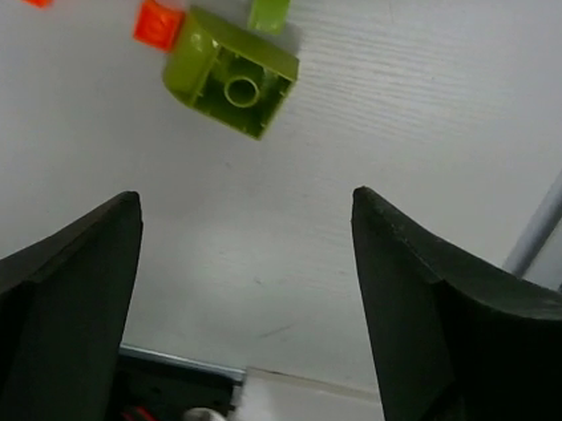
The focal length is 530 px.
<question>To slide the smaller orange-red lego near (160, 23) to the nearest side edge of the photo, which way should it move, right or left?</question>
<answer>Left</answer>
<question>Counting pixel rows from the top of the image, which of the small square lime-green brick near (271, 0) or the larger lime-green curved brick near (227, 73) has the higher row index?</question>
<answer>The larger lime-green curved brick</answer>
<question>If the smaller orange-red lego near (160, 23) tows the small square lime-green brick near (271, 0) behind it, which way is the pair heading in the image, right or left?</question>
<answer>Left</answer>
